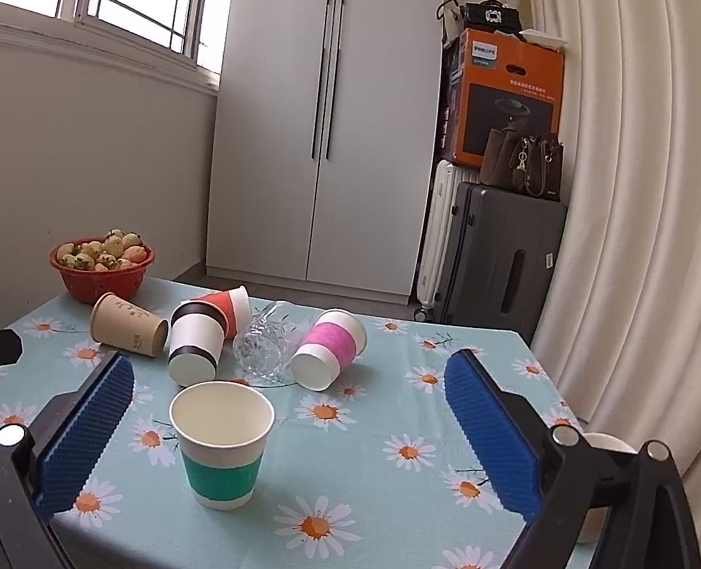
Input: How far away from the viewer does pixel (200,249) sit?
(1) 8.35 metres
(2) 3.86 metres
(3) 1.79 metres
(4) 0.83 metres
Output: (3)
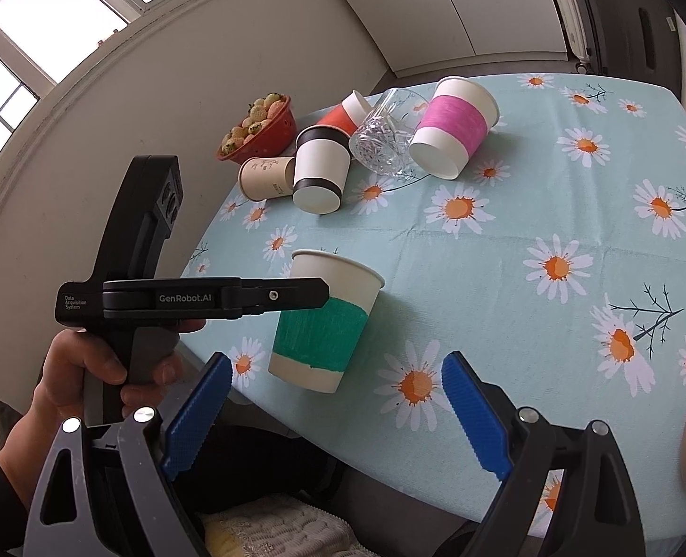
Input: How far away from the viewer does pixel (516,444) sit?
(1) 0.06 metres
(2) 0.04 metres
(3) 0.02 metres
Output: (1)
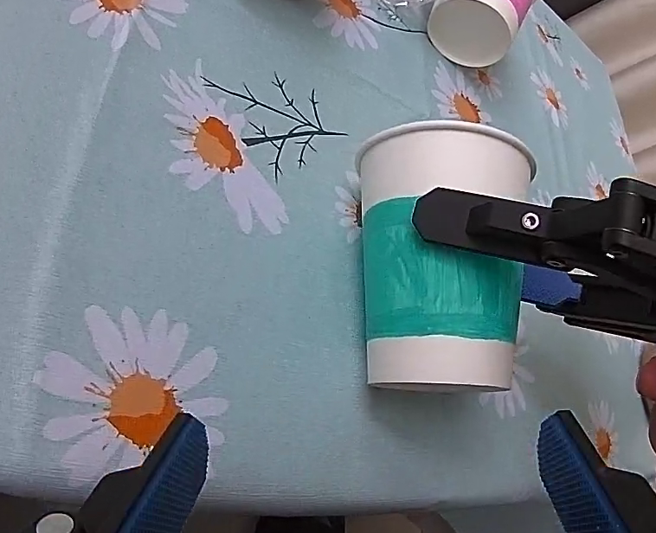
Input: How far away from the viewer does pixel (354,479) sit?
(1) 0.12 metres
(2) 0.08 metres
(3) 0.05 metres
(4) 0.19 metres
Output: (4)
